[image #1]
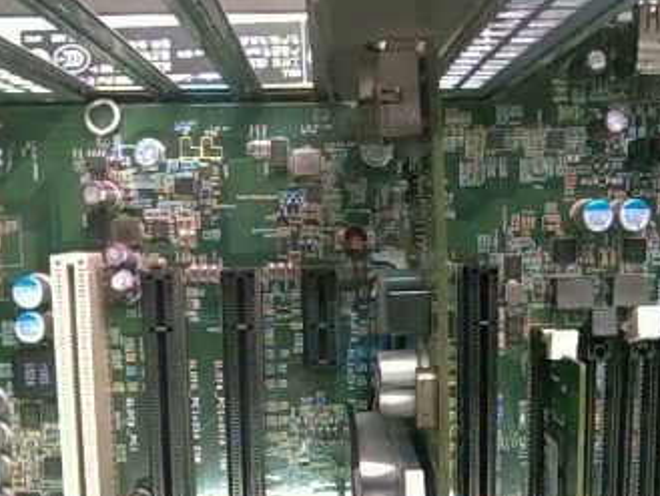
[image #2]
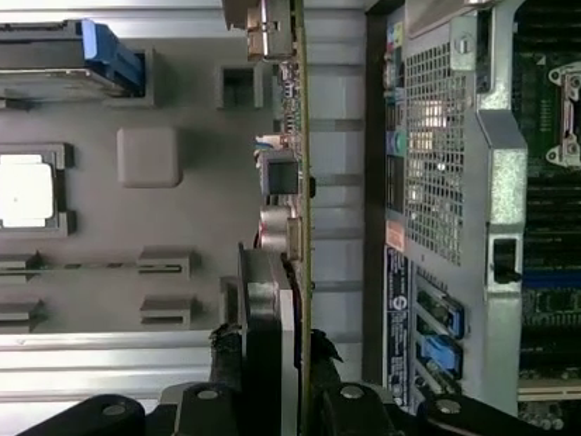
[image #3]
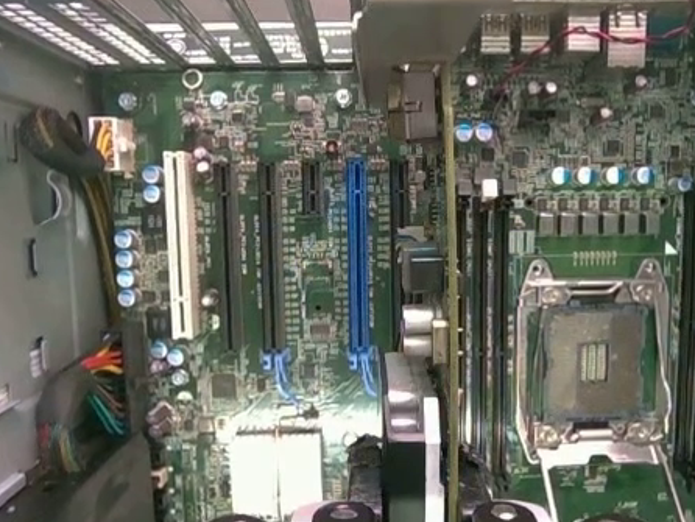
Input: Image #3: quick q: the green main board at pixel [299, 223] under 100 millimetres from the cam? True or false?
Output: false
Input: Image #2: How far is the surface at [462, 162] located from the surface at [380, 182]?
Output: 125 millimetres
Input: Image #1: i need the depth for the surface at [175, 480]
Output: 207 millimetres
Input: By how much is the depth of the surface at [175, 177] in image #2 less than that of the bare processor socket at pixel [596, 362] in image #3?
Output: 43 millimetres
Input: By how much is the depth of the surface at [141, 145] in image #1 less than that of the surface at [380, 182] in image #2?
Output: 190 millimetres
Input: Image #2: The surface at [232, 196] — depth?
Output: 397 millimetres
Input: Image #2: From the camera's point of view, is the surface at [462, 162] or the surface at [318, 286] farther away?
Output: the surface at [318, 286]
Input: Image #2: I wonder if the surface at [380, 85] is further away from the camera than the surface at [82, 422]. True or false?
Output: true
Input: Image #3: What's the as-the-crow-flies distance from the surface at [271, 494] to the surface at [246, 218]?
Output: 135 millimetres
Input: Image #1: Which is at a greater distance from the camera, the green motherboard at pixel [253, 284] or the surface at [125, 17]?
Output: the green motherboard at pixel [253, 284]
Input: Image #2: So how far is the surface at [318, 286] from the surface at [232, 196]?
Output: 93 millimetres
